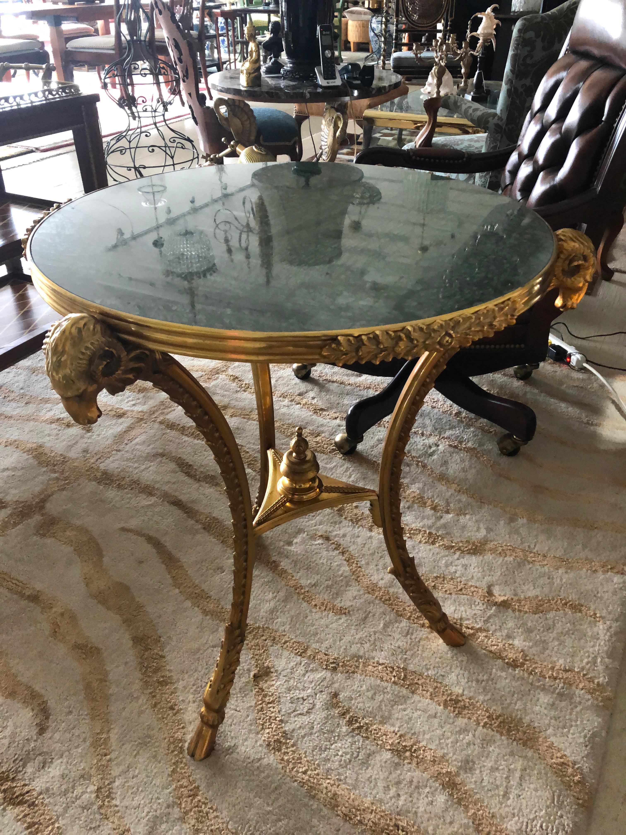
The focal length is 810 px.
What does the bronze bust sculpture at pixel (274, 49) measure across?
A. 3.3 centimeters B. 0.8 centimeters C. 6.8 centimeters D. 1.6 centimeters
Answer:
C.
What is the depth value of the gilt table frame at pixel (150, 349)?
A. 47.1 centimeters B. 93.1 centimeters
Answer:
B.
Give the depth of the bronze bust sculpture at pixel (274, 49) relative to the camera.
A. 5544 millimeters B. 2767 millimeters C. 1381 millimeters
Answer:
B.
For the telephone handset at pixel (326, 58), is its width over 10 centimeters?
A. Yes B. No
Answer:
B.
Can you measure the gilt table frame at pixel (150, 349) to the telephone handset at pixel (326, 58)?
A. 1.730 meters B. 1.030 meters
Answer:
A.
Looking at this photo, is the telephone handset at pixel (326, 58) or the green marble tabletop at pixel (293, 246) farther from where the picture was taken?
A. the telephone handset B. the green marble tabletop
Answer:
A.
